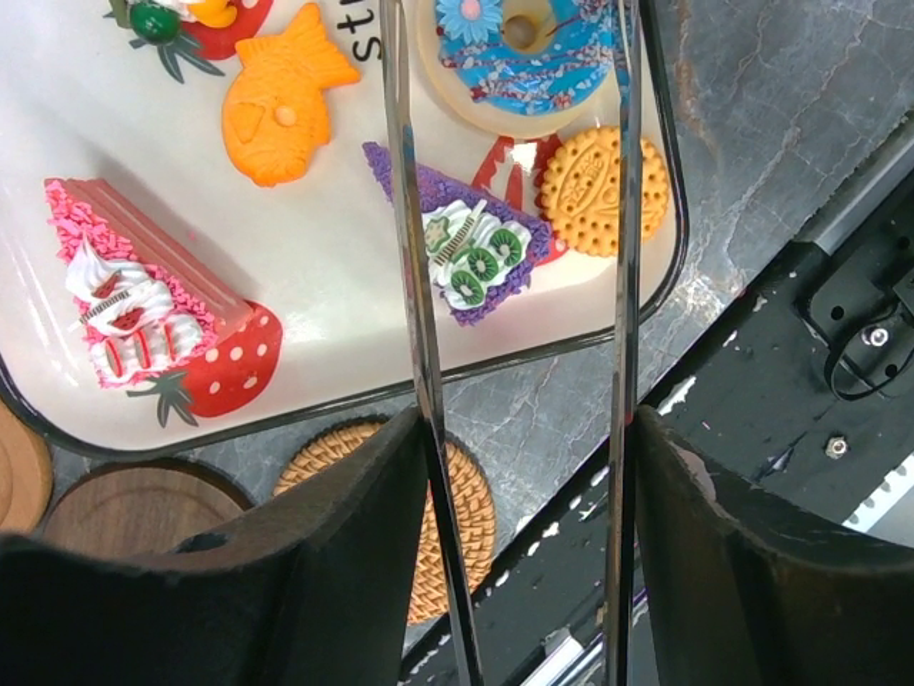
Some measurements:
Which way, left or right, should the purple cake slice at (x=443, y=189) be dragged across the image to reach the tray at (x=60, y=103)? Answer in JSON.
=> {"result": "left"}
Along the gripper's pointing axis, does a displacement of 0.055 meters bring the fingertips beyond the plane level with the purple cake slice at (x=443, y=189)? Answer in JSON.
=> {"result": false}
